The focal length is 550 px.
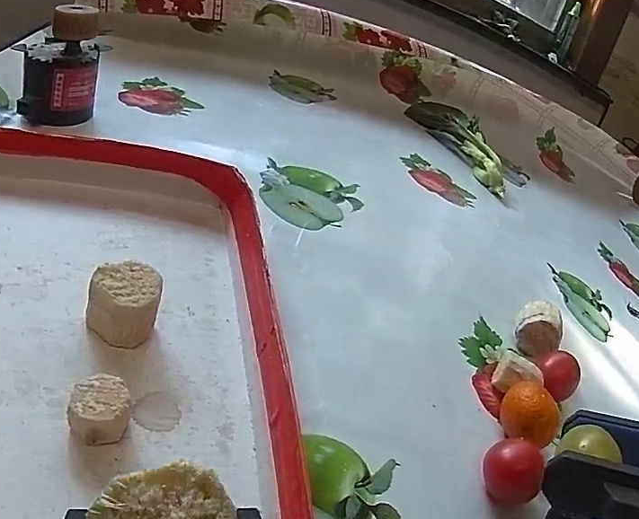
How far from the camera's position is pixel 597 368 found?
1.278 ft

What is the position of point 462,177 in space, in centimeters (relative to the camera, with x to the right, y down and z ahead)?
(15.5, -9.1, 58.0)

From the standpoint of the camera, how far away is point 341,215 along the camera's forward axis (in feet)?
1.315

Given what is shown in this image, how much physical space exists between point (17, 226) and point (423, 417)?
9.23 inches

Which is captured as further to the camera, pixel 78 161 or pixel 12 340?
pixel 78 161

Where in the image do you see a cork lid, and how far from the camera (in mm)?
[75, 21], 348 mm

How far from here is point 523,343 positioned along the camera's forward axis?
0.350m

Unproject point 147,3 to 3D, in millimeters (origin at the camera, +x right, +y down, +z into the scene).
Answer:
(-166, -294, 552)

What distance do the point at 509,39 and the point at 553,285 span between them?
45.72 inches

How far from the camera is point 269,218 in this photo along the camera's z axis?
1.192 feet

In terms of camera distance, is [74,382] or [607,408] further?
[607,408]

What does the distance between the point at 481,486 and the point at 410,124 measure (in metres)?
0.496

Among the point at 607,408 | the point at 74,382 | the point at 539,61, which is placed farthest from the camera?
the point at 539,61

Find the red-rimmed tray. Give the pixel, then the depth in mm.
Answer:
(272, 348), 232 mm

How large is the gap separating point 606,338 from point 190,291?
1.181 feet

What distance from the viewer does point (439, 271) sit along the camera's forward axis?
392mm

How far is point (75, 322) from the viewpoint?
0.228 metres

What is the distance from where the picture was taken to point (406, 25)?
4.537 feet

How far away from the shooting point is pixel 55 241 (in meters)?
0.266
